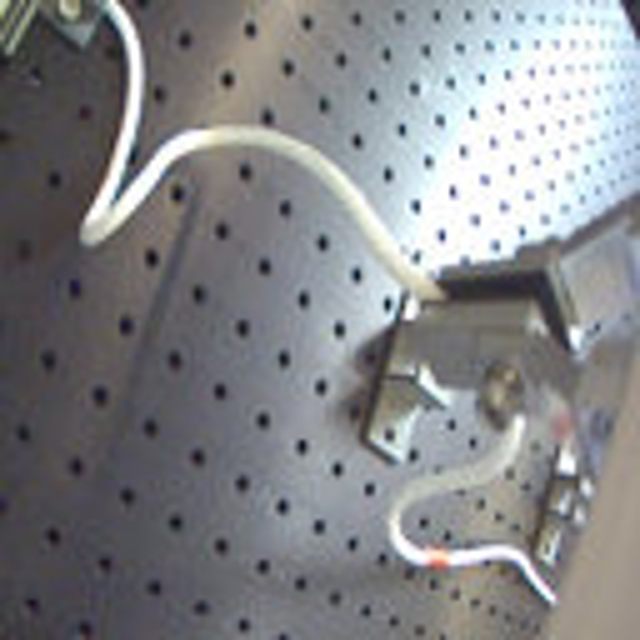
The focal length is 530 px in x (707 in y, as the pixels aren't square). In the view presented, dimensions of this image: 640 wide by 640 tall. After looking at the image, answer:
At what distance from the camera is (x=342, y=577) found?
27.4 cm

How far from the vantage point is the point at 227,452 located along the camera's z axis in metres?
0.236

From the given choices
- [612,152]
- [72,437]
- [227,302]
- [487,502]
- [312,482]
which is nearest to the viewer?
[72,437]

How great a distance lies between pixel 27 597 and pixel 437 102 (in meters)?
0.300

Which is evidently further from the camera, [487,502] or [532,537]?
[532,537]

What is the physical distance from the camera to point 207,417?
0.231 m

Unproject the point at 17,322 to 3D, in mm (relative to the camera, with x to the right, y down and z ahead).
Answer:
(-121, 0, 183)

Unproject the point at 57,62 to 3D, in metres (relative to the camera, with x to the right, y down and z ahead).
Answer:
(-0.111, -0.081, 0.189)

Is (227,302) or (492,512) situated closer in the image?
(227,302)

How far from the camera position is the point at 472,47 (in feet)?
1.094

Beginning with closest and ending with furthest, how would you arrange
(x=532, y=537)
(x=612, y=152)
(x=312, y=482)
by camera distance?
1. (x=312, y=482)
2. (x=532, y=537)
3. (x=612, y=152)

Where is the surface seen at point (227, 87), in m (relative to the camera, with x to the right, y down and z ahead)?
(-0.049, -0.090, 0.254)

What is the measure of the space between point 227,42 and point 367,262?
0.113 m

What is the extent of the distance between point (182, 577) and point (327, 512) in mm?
81

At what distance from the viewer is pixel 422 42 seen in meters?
0.306

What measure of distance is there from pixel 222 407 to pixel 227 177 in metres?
0.079

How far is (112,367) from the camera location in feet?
0.675

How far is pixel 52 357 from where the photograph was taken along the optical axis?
210mm

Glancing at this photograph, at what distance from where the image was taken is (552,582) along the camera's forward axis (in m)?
0.399

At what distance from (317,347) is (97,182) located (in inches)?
4.80

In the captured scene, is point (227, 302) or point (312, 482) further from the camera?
point (312, 482)

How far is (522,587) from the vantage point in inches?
14.69

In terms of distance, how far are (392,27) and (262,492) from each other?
21.0cm
